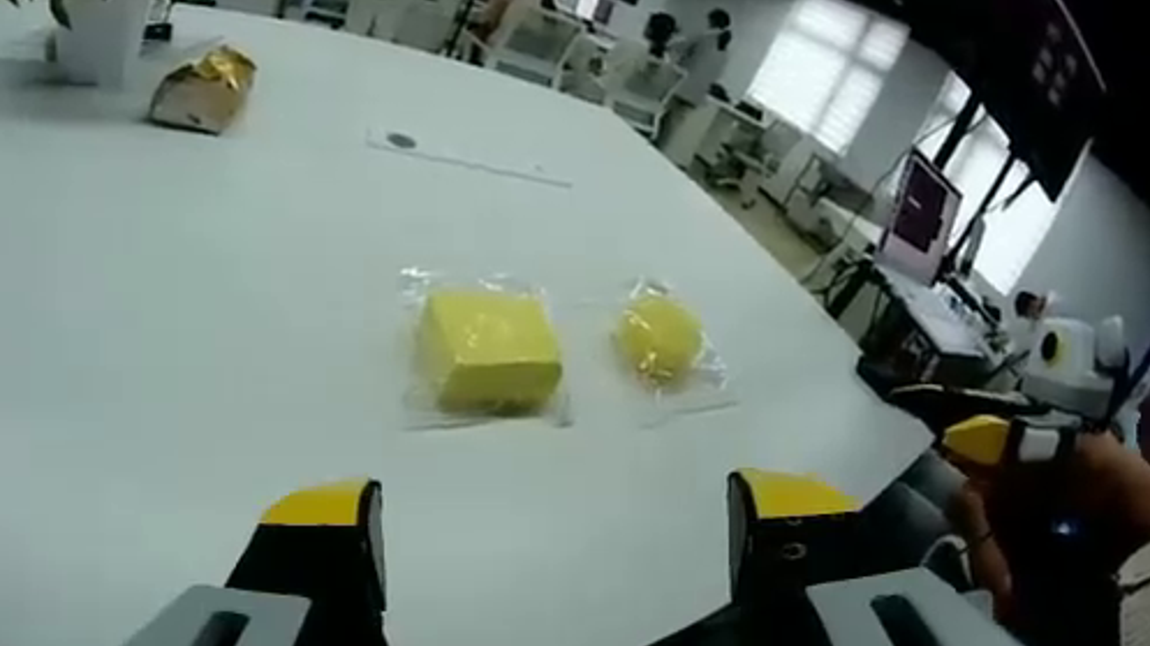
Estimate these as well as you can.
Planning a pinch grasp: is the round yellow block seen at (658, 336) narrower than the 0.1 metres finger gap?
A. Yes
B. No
A
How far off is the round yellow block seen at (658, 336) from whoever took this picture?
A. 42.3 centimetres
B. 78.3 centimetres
A
